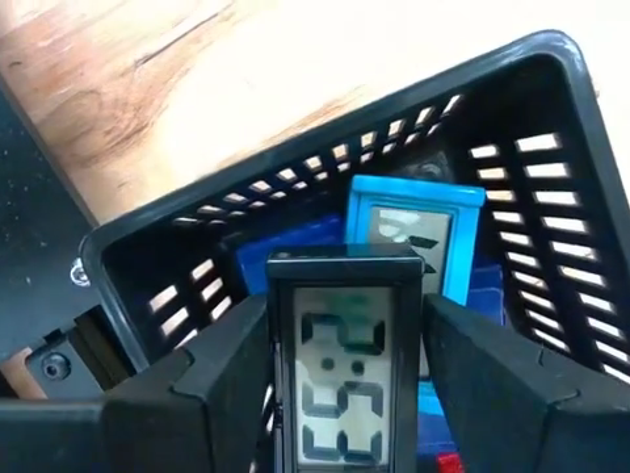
In the image, should the black slatted basket at column 538, row 171 move up or down to reach the black digital clock at column 344, row 355? Answer: Down.
The black digital clock at column 344, row 355 is the target. Which way does the black slatted basket at column 538, row 171 have to move in the image to reach it, right or left? Answer: Left.
